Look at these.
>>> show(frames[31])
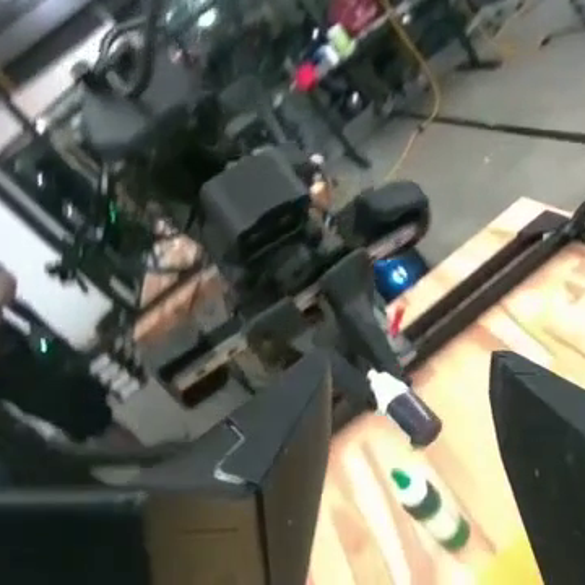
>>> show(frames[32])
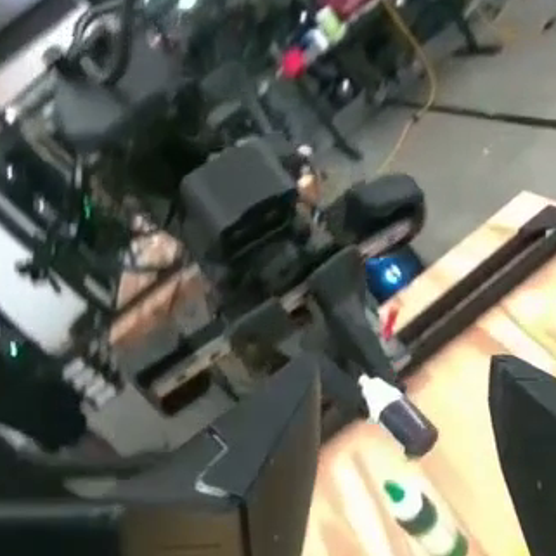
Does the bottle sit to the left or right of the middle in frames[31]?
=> right
